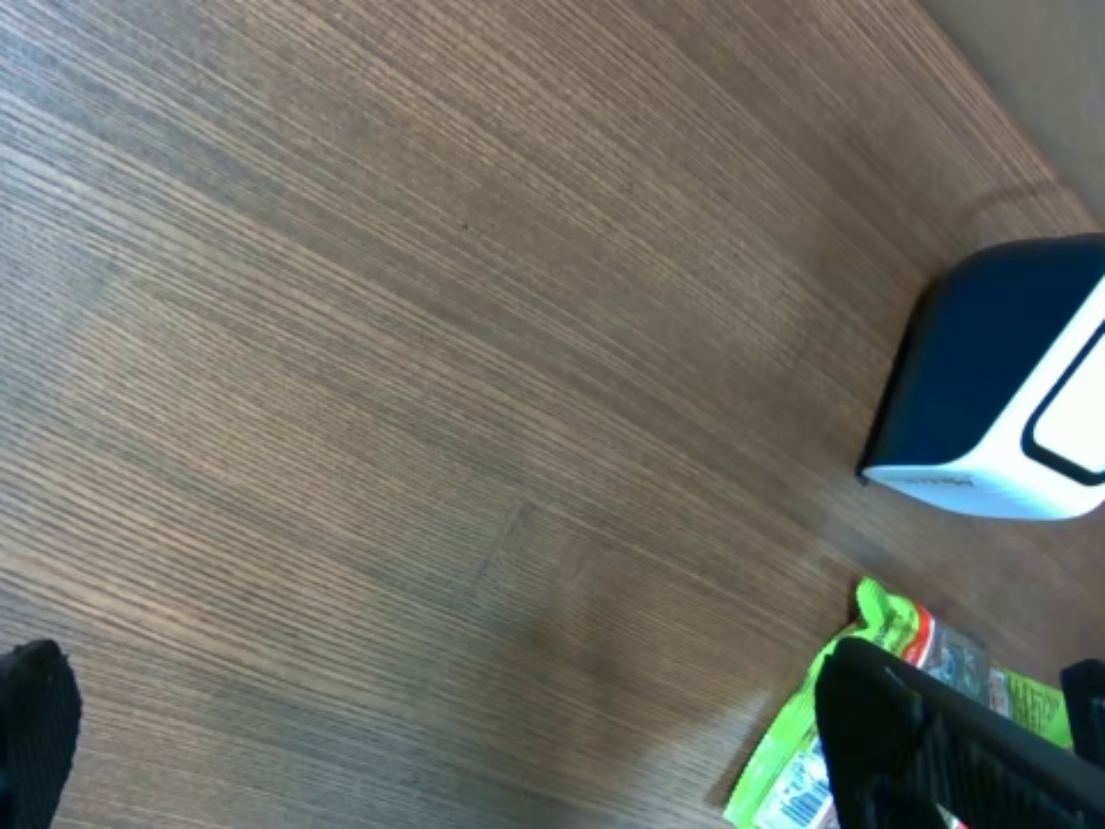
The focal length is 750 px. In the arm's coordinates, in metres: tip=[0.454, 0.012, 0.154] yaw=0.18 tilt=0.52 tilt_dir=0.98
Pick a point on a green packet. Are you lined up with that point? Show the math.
Green packet: at (783, 767)
Spot straight below the gripper: (262, 474)
Error right in the picture ≈ 0.227 m
Error up in the picture ≈ -0.145 m
Picture right, in the arm's axes = (cos(yaw), sin(yaw)) = (cos(0.18), sin(0.18)) = (0.984, 0.179)
Picture up, in the arm's axes = (-sin(yaw), cos(yaw)) = (-0.179, 0.984)
Move = error right × picture right + error up × picture up = 0.227 × (0.984, 0.179) + (-0.145) × (-0.179, 0.984) = (0.249, -0.102) m
New position = tip + move = (0.454, 0.012) + (0.249, -0.102) = (0.703, -0.090) m
Distance to move = √(0.249² + (-0.102)²) = 0.269 m
Lined up (within 0.02 m)? 0.269 ≥ 0.02, so no
